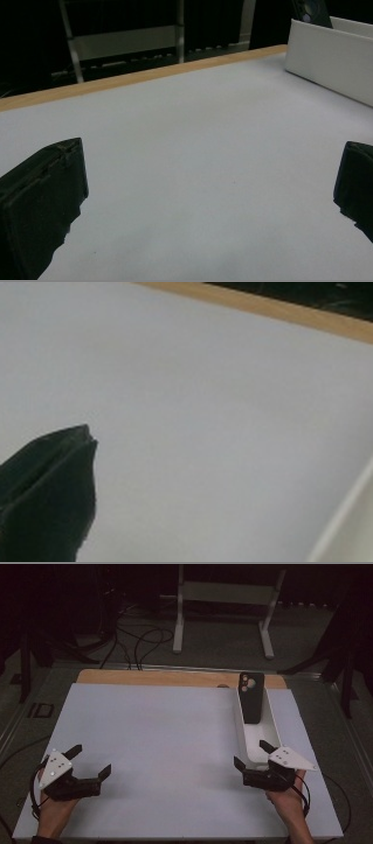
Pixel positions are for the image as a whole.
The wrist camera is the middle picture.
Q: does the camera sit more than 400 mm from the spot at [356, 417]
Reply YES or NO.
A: NO
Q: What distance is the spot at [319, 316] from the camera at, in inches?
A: Around 19.9 in.
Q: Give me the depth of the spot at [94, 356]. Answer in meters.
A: 0.413 m.
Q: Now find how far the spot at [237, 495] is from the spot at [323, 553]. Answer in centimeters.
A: I get 14.6 cm.
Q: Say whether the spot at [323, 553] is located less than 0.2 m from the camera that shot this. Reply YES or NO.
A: YES
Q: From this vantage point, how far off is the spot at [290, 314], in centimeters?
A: Roughly 51.4 cm from the viewpoint.
